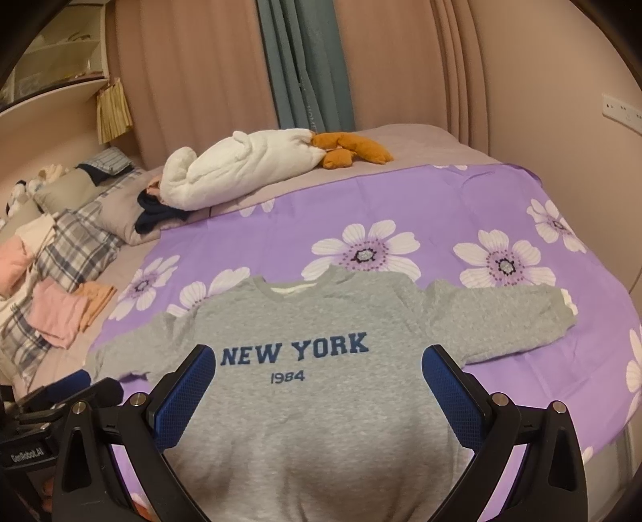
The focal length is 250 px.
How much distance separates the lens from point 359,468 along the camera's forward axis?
202 millimetres

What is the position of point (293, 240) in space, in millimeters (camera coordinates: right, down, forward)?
(-63, -83, 576)

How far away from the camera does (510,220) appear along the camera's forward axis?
478 mm

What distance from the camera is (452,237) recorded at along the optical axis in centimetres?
48.1

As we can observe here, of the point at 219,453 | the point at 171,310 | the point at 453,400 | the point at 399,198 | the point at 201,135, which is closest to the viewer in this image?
the point at 453,400

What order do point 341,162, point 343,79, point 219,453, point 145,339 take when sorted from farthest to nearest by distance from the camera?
point 343,79
point 341,162
point 145,339
point 219,453

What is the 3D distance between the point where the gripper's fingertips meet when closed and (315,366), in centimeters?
20.6

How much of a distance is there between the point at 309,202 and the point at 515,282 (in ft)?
1.756

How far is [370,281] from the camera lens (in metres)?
0.416

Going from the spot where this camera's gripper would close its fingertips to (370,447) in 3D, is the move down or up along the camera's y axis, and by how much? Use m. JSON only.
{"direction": "down", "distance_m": 0.150}

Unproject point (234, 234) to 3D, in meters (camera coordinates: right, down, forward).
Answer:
(-0.240, -0.115, 0.656)

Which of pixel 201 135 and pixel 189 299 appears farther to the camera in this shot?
pixel 201 135

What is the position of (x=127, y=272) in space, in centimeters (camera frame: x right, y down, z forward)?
(-64.2, -1.2, 64.4)

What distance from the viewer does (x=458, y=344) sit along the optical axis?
29.2 cm

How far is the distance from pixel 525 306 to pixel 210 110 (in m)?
1.679

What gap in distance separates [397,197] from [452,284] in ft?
1.021

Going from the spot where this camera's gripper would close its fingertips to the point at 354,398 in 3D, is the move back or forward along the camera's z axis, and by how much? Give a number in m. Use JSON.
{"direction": "forward", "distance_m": 0.141}

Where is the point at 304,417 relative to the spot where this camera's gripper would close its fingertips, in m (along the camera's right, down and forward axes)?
(-0.020, 0.131, 0.131)

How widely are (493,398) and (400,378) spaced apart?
23.3cm

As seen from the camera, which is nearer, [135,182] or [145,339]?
[145,339]

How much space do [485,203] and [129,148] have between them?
1.993 meters

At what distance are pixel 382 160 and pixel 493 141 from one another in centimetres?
104.1

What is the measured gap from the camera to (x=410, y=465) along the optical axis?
192mm

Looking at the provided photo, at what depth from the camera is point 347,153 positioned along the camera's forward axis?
30.72 inches

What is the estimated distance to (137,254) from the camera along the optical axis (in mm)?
729

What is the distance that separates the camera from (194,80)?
0.991 meters

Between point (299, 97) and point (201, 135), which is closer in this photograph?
point (299, 97)
